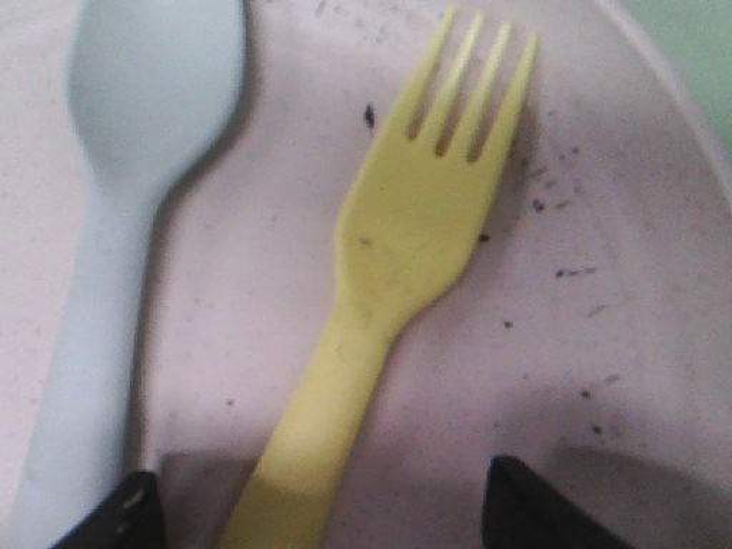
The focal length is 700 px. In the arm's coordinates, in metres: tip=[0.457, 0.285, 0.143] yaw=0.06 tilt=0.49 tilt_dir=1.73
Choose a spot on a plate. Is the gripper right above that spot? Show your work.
Plate: at (598, 349)
Where the gripper would land: (334, 517)
Gap right in the image ≈ 0.049 m
Gap up in the image ≈ 0.028 m
Image right, in the arm's axes = (cos(yaw), sin(yaw)) = (cos(0.06), sin(0.06)) = (0.998, 0.060)
Image up, in the arm's axes = (-sin(yaw), cos(yaw)) = (-0.060, 0.998)
Move = gap right × image right + gap up × image up = 0.049 × (0.998, 0.060) + 0.028 × (-0.060, 0.998) = (0.047, 0.031) m
Goal = tip + move = (0.457, 0.285) + (0.047, 0.031) = (0.504, 0.316) m
Distance to move = √(0.047² + 0.031²) = 0.056 m
Lined up (within 0.02 m)? 0.056 ≥ 0.02, so no
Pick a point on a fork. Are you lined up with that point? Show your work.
Fork: at (421, 199)
Where the gripper would land: (334, 517)
Gap right in the image ≈ 0.017 m
Gap up in the image ≈ 0.055 m
Image right, in the arm's axes = (cos(yaw), sin(yaw)) = (cos(0.06), sin(0.06)) = (0.998, 0.060)
Image up, in the arm's axes = (-sin(yaw), cos(yaw)) = (-0.060, 0.998)
Move = gap right × image right + gap up × image up = 0.017 × (0.998, 0.060) + 0.055 × (-0.060, 0.998) = (0.014, 0.056) m
Goal = tip + move = (0.457, 0.285) + (0.014, 0.056) = (0.471, 0.341) m
Distance to move = √(0.014² + 0.056²) = 0.058 m
Lined up (within 0.02 m)? 0.058 ≥ 0.02, so no
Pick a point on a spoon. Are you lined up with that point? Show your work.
Spoon: at (156, 65)
Where the gripper would land: (334, 517)
Gap right in the image ≈ -0.028 m
Gap up in the image ≈ 0.079 m
Image right, in the arm's axes = (cos(yaw), sin(yaw)) = (cos(0.06), sin(0.06)) = (0.998, 0.060)
Image up, in the arm's axes = (-sin(yaw), cos(yaw)) = (-0.060, 0.998)
Move = gap right × image right + gap up × image up = -0.028 × (0.998, 0.060) + 0.079 × (-0.060, 0.998) = (-0.033, 0.077) m
Goal = tip + move = (0.457, 0.285) + (-0.033, 0.077) = (0.424, 0.362) m
Distance to move = √((-0.033)² + 0.077²) = 0.084 m
Lined up (within 0.02 m)? 0.084 ≥ 0.02, so no
